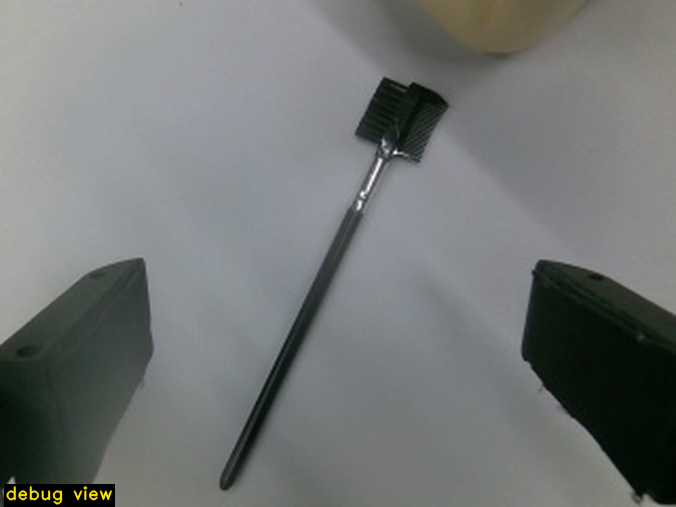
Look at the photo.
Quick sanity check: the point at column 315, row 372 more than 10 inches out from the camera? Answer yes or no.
no
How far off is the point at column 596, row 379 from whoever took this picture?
3.2 inches
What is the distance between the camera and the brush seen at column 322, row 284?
6.6 inches
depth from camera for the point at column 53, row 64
7.1 inches
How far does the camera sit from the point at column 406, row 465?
6.5 inches
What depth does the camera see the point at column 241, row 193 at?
6.8 inches
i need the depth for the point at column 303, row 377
6.7 inches
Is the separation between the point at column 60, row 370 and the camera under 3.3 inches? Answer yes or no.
yes
